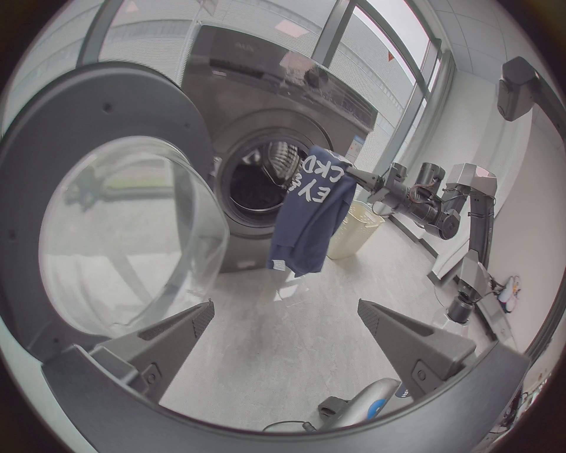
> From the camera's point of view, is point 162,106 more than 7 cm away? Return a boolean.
true
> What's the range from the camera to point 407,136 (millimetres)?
1486 mm
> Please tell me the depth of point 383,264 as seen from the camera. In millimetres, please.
1175 mm
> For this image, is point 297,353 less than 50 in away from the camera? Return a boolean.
true
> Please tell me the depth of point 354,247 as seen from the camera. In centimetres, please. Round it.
101 cm
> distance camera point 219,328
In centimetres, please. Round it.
49 cm
